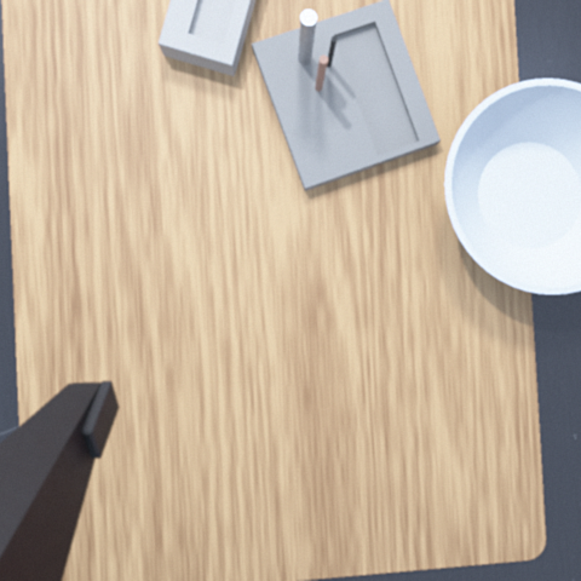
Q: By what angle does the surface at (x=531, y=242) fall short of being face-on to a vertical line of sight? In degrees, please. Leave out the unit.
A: 3
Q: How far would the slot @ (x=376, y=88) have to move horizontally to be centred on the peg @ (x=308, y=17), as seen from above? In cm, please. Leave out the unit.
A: 6
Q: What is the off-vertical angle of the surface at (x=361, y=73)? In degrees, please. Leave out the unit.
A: 90
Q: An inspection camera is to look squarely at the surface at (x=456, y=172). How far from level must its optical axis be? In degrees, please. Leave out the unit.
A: 36
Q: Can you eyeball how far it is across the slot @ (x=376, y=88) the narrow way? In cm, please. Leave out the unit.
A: 4
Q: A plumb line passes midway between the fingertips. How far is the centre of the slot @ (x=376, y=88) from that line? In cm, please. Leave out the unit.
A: 20
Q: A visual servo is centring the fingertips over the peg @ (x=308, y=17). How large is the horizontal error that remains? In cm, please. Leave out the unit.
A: 21
